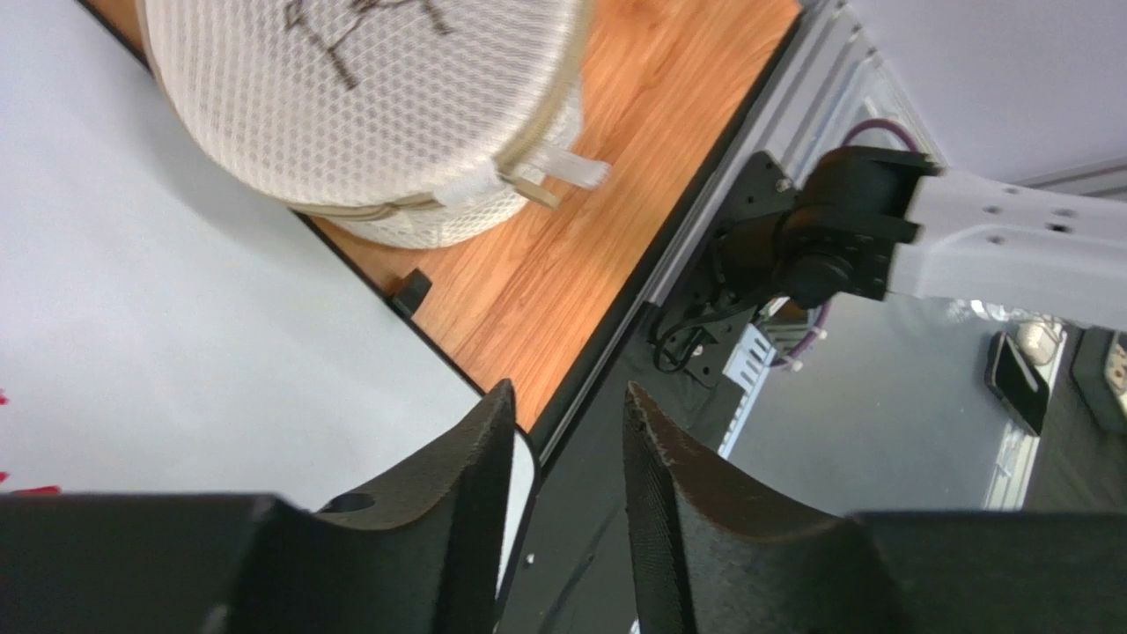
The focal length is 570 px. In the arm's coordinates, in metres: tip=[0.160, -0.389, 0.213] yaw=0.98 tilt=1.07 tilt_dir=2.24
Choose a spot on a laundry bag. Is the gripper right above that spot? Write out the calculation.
Laundry bag: pixel (371, 106)
Going straight down, the gripper lands at: (412, 390)
Offset right in the picture: about -0.037 m
Offset up in the picture: about 0.113 m
Picture right, in the arm's axes = (cos(yaw), sin(yaw)) = (cos(0.98), sin(0.98)) = (0.557, 0.830)
Picture up, in the arm's axes = (-sin(yaw), cos(yaw)) = (-0.830, 0.557)
Move = offset right * picture right + offset up * picture up = -0.037 * (0.557, 0.830) + 0.113 * (-0.830, 0.557) = (-0.114, 0.032) m
Target = tip + move = (0.160, -0.389) + (-0.114, 0.032) = (0.046, -0.357) m
Distance to move = sqrt((-0.114)^2 + 0.032^2) = 0.118 m
Lined up (within 0.02 m)? 0.118 >= 0.02, so no
